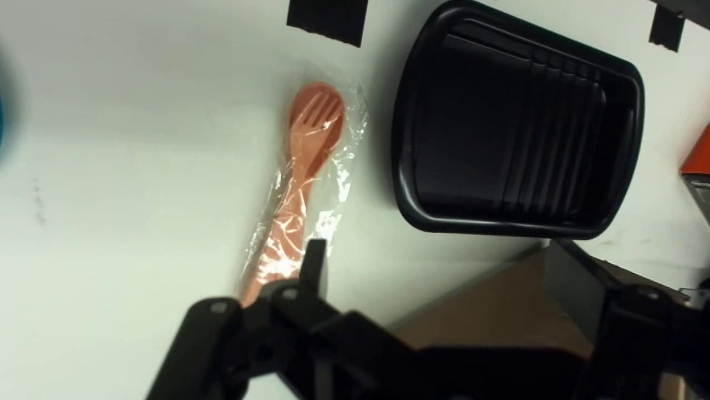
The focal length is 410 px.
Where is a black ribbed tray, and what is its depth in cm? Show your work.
Location: (518, 121)
Opposite edges: (504, 234), (529, 24)
Size in the image = sqrt((529 - 504)^2 + (234 - 24)^2) = 211 px
Real size: about 15.4 cm
Depth = focal length * real size / size in the image = 410 * 15.4 / 211 = 29.9 cm
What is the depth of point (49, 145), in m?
0.21
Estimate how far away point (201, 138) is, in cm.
23.6
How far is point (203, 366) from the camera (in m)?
0.09
